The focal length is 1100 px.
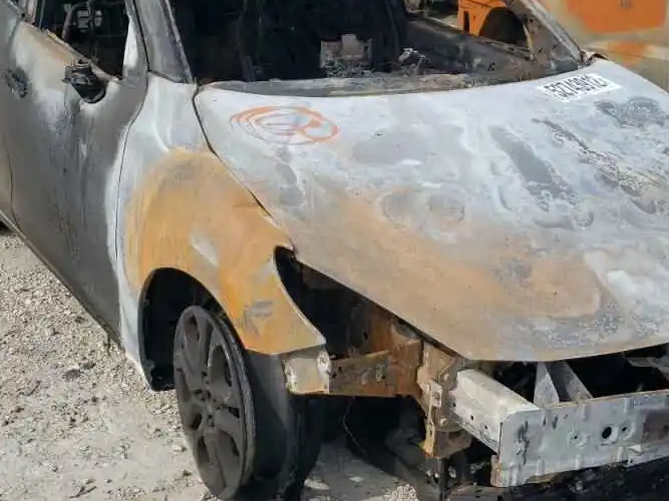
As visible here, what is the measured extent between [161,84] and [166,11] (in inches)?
11.1

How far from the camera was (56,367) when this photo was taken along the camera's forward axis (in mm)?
4167

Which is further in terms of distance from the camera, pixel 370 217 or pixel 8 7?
pixel 8 7

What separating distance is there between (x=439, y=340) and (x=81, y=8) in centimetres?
236

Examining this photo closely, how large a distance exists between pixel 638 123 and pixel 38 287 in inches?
105

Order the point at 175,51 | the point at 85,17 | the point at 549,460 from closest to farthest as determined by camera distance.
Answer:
the point at 549,460 < the point at 175,51 < the point at 85,17

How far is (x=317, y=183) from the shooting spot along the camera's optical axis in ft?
9.94

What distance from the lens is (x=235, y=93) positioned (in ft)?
11.0

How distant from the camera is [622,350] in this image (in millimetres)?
2763

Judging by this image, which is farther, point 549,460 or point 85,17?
point 85,17

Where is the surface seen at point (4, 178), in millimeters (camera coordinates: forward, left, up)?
(4510, 1324, 292)

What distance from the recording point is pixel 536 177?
3158 mm

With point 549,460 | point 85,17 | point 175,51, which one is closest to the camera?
point 549,460

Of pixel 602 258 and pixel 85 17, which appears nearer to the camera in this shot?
pixel 602 258

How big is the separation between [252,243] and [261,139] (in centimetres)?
39

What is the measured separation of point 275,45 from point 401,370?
2.25 meters

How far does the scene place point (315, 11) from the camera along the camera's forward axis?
4839 mm

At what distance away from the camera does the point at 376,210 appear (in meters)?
2.98

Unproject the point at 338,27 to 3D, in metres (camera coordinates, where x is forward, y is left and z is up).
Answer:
(4.82, -0.02, 0.99)

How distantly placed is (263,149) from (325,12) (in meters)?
1.89

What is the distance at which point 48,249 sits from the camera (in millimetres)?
4184

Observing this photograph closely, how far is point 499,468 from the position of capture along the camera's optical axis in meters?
2.66

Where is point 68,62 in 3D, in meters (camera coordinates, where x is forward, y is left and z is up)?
(3.89, 0.93, 0.66)
